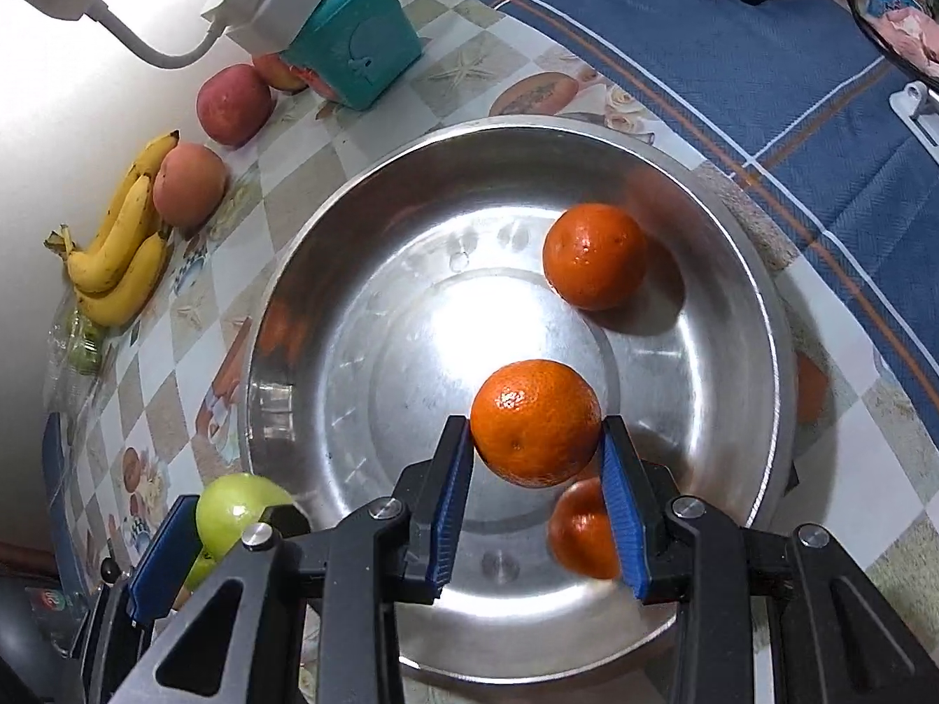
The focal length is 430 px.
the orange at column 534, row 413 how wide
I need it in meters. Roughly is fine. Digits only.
0.04

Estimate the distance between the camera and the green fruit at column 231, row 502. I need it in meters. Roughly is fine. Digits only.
0.10

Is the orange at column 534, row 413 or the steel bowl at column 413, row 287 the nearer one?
orange

